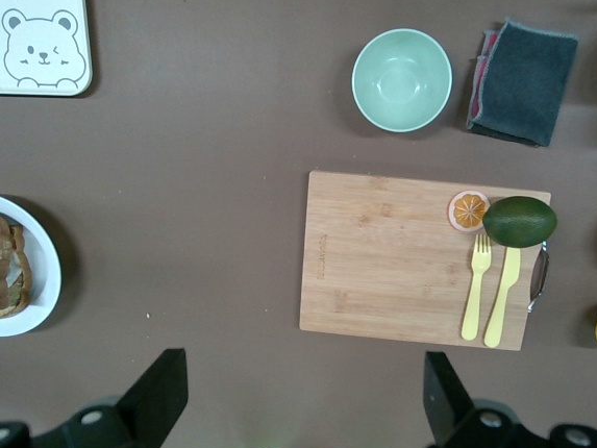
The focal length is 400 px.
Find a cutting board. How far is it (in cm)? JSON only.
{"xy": [388, 274], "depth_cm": 57.6}
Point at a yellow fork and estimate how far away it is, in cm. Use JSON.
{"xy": [480, 265], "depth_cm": 55.8}
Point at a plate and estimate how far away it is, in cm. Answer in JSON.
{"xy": [40, 251], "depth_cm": 60.1}
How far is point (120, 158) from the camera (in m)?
0.58
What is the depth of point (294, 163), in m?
0.57
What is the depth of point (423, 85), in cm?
51.6
